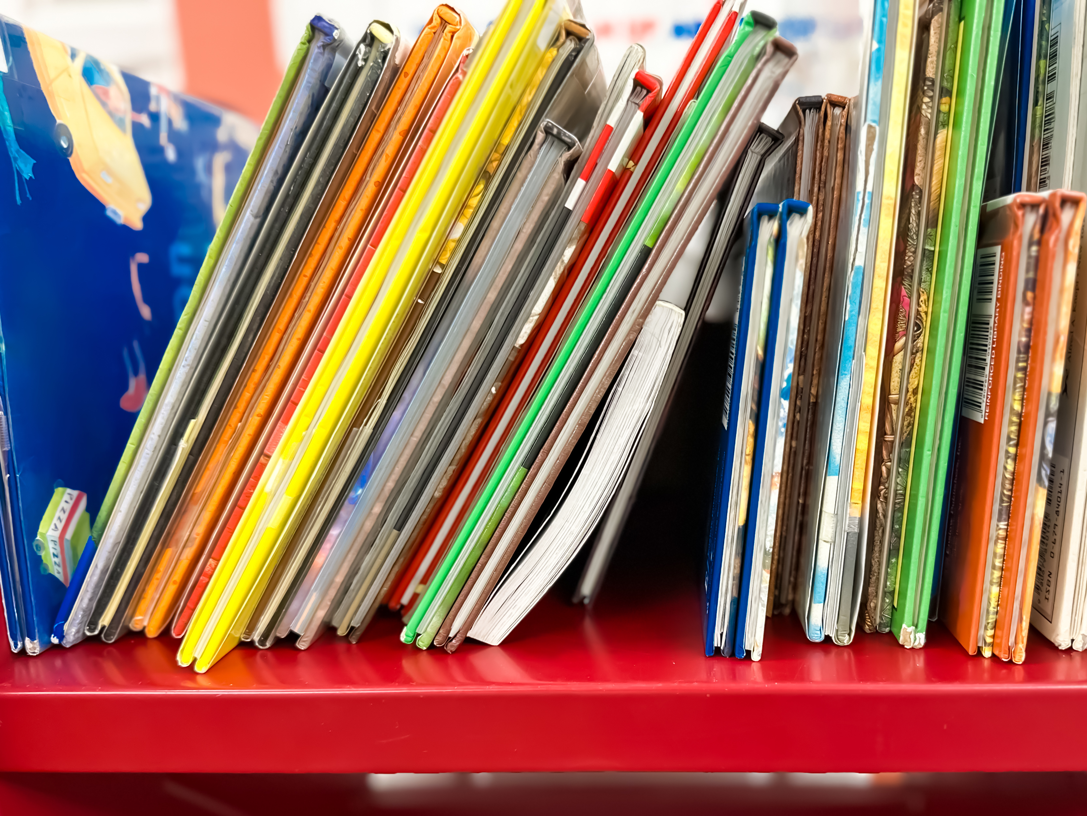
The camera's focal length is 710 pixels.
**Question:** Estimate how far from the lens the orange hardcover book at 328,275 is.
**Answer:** 29.6 centimeters

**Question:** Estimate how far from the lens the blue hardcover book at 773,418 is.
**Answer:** 27.0 centimeters

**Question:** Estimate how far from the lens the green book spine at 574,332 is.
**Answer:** 28.3 centimeters

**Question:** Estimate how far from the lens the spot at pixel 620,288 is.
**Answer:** 27.7 centimeters

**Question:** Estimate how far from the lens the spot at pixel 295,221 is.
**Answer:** 29.4 centimeters

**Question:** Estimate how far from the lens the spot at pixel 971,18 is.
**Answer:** 27.0 centimeters

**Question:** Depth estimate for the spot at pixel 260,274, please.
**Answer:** 30.0 centimeters

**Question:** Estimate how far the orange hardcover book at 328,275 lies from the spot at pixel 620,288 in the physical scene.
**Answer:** 12.0 centimeters

